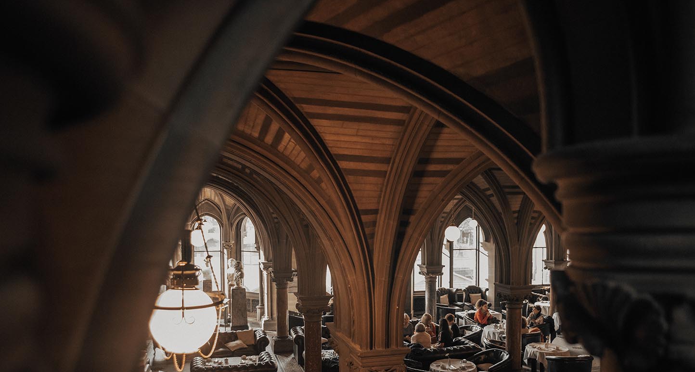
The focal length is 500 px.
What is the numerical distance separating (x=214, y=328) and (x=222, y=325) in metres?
15.4

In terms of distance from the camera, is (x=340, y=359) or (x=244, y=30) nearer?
(x=244, y=30)

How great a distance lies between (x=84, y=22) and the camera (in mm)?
308

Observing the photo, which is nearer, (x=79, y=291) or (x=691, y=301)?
(x=79, y=291)

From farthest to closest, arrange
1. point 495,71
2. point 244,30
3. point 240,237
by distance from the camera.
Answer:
point 240,237 → point 495,71 → point 244,30

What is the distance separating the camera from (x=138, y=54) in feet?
1.26

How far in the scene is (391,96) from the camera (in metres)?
5.10

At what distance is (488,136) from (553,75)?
1.48m

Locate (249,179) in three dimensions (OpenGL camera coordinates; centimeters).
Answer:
(-214, 15, -1081)

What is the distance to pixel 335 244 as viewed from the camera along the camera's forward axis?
6158 millimetres

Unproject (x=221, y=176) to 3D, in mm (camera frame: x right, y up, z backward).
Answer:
(-3153, 228, -12394)

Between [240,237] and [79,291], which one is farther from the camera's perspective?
[240,237]

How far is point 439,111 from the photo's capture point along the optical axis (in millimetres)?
3468

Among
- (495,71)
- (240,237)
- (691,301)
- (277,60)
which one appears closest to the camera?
(691,301)

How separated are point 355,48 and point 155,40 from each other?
3315 mm

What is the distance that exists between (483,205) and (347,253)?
694 centimetres

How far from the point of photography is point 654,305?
1.26 meters

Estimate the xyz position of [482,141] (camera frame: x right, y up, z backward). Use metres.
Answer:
(0.88, 0.29, -3.24)

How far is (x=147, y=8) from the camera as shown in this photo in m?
0.40

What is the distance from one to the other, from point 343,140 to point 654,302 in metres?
4.46

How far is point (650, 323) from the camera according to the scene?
127 cm

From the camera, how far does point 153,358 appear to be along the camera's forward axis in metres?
12.1

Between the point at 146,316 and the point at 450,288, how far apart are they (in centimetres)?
2028
